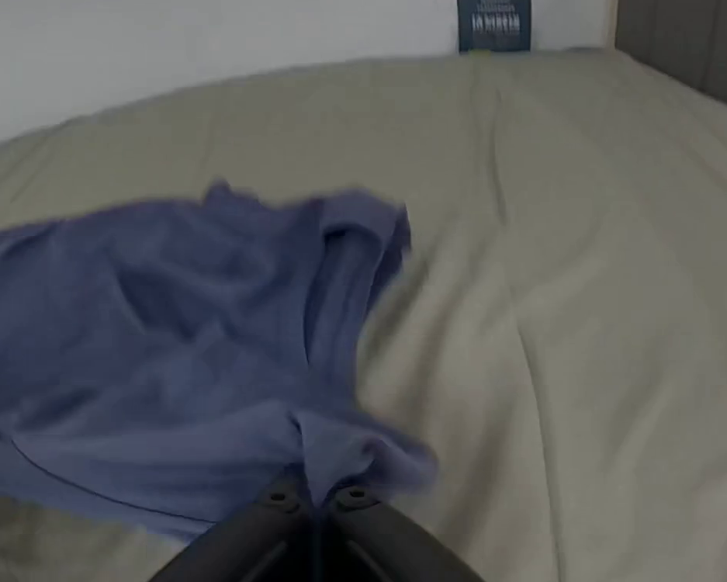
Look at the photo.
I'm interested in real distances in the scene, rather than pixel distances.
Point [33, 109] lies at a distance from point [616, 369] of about 125.2 cm.
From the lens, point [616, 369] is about 26.9 cm away.
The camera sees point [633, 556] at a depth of 18.7 cm.
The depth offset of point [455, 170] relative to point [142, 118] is -24.3 cm.
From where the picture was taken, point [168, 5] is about 74.6 cm away.
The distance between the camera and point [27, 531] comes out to 19.6 cm.
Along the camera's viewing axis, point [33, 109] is 83.2 cm out.
